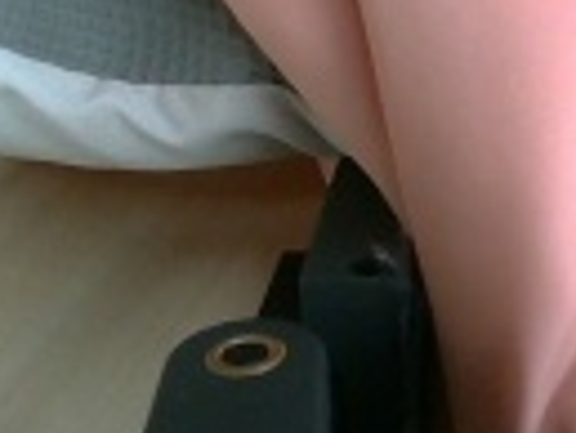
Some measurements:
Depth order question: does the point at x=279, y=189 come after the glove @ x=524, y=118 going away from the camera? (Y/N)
Y

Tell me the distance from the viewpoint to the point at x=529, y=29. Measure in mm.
Around 68 mm.

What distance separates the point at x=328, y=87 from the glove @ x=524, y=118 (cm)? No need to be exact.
2 cm or so.

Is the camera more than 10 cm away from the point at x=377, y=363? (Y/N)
N

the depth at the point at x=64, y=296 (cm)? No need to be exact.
Somewhere near 12 cm.

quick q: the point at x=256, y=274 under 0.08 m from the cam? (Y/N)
N

